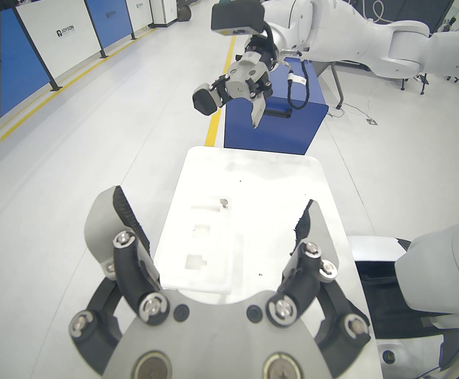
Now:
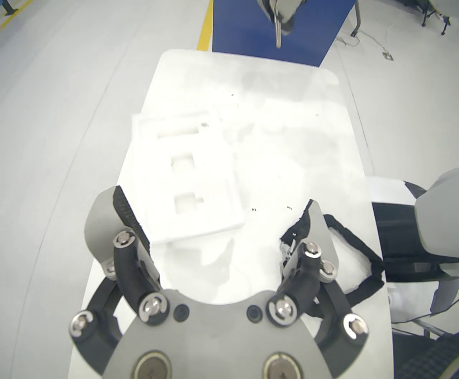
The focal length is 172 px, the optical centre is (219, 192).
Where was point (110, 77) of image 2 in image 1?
[139, 149]
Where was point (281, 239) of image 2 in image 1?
hidden
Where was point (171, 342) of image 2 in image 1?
on the gripper
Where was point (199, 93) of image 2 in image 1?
[216, 180]
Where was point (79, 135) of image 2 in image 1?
hidden
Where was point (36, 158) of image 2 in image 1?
[69, 216]
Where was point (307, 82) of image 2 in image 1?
[296, 167]
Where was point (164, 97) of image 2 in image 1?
[191, 183]
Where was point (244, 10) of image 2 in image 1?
[246, 121]
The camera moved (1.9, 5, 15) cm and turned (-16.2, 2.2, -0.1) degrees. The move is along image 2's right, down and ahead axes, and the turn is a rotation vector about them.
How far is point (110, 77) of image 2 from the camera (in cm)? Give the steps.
Match in image 1: (139, 149)
Lens distortion: too large to triangulate
Depth ~ 128.6 cm
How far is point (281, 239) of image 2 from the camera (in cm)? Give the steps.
Match in image 1: hidden, so can't triangulate
Depth ~ 35.0 cm
